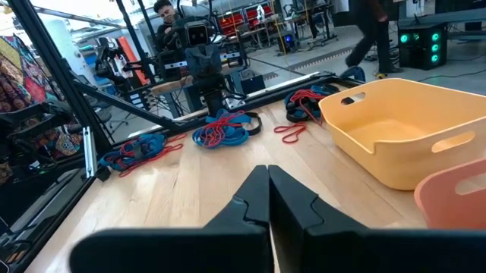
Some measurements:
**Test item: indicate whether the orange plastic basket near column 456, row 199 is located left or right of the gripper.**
right

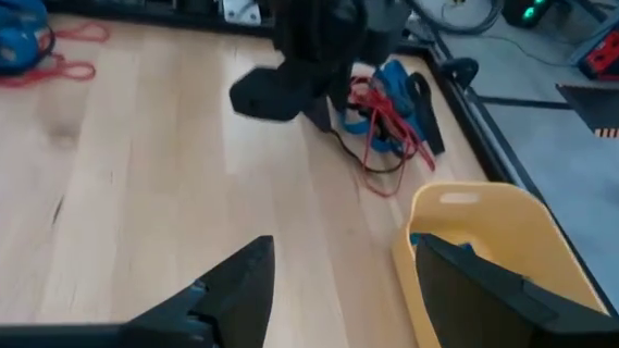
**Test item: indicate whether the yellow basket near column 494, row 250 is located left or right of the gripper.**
right

